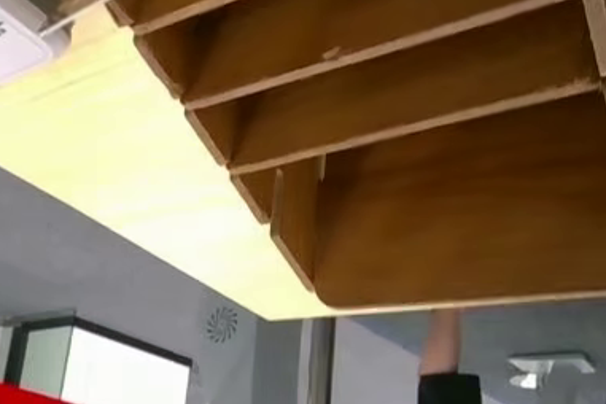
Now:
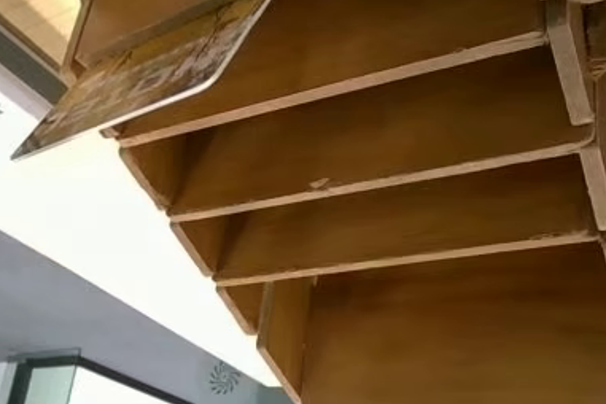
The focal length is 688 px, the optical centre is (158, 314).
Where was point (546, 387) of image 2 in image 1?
[550, 250]
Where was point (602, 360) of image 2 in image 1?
[601, 219]
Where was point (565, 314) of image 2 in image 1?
[566, 180]
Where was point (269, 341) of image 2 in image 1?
[283, 227]
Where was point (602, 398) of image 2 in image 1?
[601, 256]
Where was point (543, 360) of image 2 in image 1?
[546, 225]
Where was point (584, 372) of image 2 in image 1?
[586, 233]
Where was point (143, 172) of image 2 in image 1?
[158, 59]
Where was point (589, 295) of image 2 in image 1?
[589, 160]
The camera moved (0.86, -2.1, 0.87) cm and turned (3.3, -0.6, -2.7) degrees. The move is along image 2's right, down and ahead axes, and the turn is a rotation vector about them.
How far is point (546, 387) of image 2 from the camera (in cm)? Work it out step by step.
In image 1: (550, 250)
Lens distortion: small
Without the rotation = (550, 250) rotated by (-3.3, 0.6, 2.7) degrees = (560, 308)
Shift in y = 308 - 387 = -79 px
Pixels from centre = 308 - 314 = -6 px
Depth = (focal length × move down - pixels from centre × move ahead) / shift = (688 × (-2.1) - (-6) × 0.87) / (-79) = (-1444.8 - (-5.22)) / (-79) = -1439.58 / (-79) = 18.2 cm
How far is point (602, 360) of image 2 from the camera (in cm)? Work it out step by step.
In image 1: (601, 219)
Lens distortion: small
Without the rotation = (601, 219) rotated by (-3.3, 0.6, 2.7) degrees = (612, 280)
Shift in y = 280 - 360 = -80 px
Pixels from centre = 280 - 314 = -34 px
Depth = (focal length × move down - pixels from centre × move ahead) / shift = (688 × (-2.1) - (-34) × 0.87) / (-80) = (-1444.8 - (-29.58)) / (-80) = -1415.22 / (-80) = 17.7 cm
